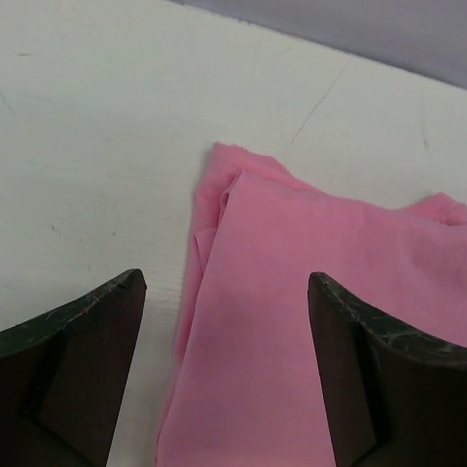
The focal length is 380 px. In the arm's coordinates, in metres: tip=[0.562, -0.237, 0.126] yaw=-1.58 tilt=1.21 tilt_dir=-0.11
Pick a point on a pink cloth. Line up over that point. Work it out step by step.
Pink cloth: at (457, 274)
Where the gripper would land: (198, 305)
Error right in the picture ~ 0.165 m
Error up in the picture ~ 0.022 m
Picture right, in the arm's axes = (cos(yaw), sin(yaw)) = (cos(-1.58), sin(-1.58)) = (-0.009, -1.000)
Picture up, in the arm's axes = (-sin(yaw), cos(yaw)) = (1.000, -0.009)
Move = error right * picture right + error up * picture up = 0.165 * (-0.009, -1.000) + 0.022 * (1.000, -0.009) = (0.021, -0.165) m
Target = tip + move = (0.562, -0.237) + (0.021, -0.165) = (0.583, -0.402) m
Length of the move = sqrt(0.021**2 + (-0.165)**2) = 0.166 m
Already lined up (within 0.02 m)? 0.166 >= 0.02, so no
